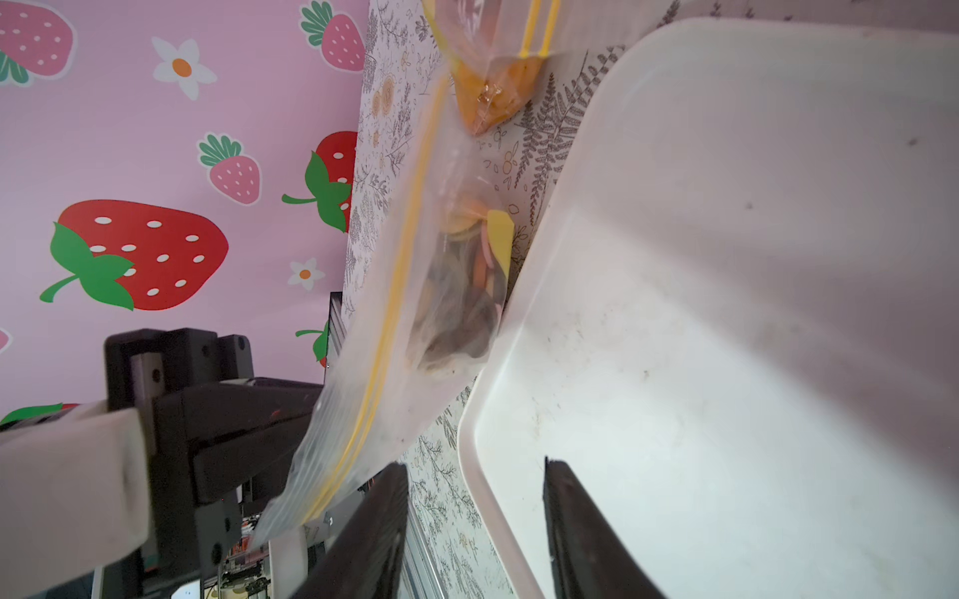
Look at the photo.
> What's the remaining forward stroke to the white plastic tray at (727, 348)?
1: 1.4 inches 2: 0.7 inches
1
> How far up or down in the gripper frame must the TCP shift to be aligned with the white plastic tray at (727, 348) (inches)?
0.7 inches up
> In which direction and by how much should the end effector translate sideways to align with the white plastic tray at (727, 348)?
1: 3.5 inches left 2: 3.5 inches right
2
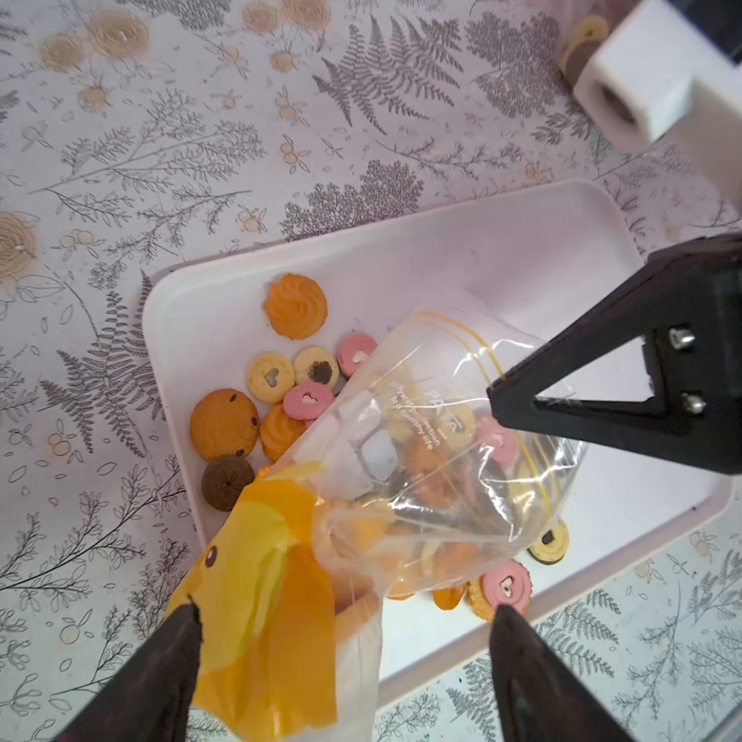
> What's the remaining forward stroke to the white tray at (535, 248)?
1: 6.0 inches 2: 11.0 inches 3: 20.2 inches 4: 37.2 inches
2
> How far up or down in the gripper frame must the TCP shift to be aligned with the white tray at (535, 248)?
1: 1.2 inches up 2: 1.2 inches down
1
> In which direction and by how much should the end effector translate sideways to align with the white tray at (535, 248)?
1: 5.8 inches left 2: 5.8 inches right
2
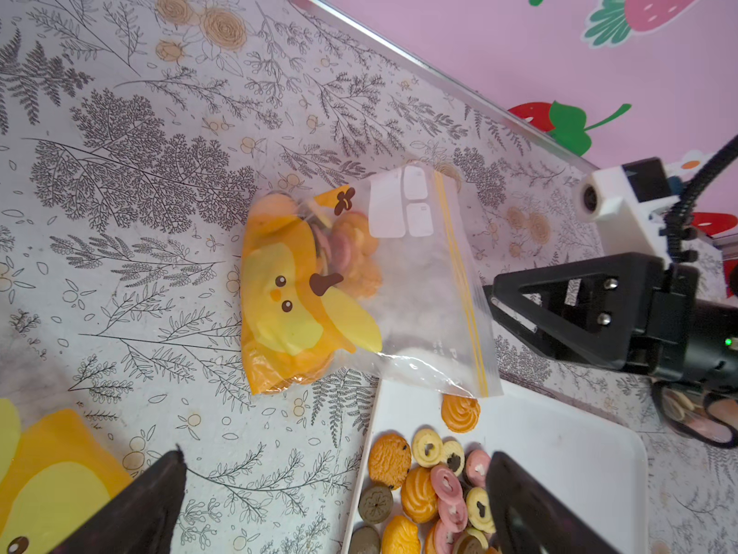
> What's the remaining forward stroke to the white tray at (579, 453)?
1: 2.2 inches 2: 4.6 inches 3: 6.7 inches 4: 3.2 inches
3
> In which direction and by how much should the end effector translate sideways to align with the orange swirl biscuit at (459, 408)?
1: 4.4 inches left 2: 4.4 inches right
2
